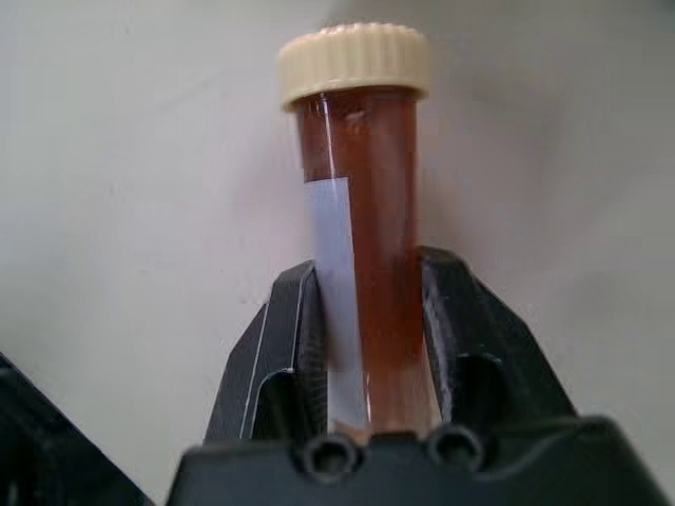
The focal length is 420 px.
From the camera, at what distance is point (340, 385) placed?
9.4cm

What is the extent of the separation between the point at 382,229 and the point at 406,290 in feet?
0.05

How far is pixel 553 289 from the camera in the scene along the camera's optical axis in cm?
10.7

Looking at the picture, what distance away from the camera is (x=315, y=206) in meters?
0.09

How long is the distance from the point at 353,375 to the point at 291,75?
0.208ft

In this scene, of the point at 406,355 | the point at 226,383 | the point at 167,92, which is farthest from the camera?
the point at 167,92

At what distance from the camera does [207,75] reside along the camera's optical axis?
13.4 centimetres

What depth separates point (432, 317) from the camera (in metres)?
0.08

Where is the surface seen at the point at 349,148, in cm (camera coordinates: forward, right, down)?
(7.9, 0.3, -2.0)

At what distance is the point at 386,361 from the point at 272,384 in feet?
0.11

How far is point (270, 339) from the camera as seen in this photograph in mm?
71

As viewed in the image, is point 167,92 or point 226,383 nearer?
point 226,383

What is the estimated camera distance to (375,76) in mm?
74

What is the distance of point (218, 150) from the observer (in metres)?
0.14

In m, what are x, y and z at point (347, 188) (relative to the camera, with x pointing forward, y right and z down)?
(0.080, 0.003, -0.013)

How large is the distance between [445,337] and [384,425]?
3.7 cm

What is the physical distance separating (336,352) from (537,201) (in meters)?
0.06

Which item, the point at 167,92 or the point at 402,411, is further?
the point at 167,92

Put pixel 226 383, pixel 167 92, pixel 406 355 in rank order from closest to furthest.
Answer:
pixel 226 383 < pixel 406 355 < pixel 167 92

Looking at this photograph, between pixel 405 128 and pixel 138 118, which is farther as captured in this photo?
pixel 138 118

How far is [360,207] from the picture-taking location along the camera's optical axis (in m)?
0.08

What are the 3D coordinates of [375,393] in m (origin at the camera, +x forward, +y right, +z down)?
(0.092, 0.010, 0.031)
